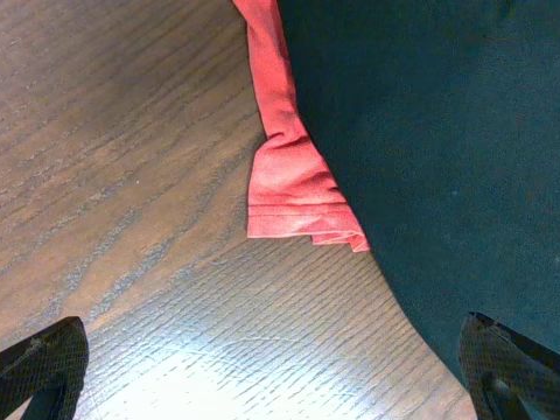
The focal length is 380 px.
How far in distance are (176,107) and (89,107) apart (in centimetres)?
4.8

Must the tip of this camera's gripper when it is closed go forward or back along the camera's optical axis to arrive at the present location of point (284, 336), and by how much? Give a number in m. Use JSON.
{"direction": "forward", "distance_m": 0.131}

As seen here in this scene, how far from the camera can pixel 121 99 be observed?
0.689 ft

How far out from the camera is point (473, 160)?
0.24 meters

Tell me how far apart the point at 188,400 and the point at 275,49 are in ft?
0.69

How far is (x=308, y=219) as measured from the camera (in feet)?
0.74

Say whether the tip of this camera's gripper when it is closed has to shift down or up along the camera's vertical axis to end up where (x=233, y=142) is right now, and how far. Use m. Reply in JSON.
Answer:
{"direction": "up", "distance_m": 0.074}

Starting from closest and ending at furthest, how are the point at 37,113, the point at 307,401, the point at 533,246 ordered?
the point at 37,113
the point at 307,401
the point at 533,246

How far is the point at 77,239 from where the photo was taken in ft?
0.68

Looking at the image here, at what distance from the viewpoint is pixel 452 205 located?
0.791 ft

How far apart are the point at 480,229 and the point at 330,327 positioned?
0.12 metres

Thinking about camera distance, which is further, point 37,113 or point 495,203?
point 495,203

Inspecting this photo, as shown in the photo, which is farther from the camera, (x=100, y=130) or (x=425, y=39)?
(x=425, y=39)

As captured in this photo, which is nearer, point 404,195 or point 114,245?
point 114,245

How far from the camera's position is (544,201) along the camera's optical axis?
252 mm

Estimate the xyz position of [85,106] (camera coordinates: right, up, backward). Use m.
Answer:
(-0.108, 0.058, -0.207)

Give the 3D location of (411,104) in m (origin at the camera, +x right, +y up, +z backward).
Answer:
(0.081, 0.065, -0.235)

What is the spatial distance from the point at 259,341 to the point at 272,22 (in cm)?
18.7

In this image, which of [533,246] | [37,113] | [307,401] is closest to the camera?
[37,113]

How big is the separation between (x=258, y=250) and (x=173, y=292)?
2.14 inches

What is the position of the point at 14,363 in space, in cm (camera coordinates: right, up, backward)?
(-5.2, -3.0, -7.2)

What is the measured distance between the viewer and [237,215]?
221mm

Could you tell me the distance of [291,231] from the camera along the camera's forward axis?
22.4 cm

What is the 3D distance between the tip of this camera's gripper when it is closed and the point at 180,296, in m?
0.13

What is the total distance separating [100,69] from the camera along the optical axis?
0.682 ft

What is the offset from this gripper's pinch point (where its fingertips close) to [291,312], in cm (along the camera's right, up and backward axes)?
(0.9, -2.6, -13.2)

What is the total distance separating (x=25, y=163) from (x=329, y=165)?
0.559 ft
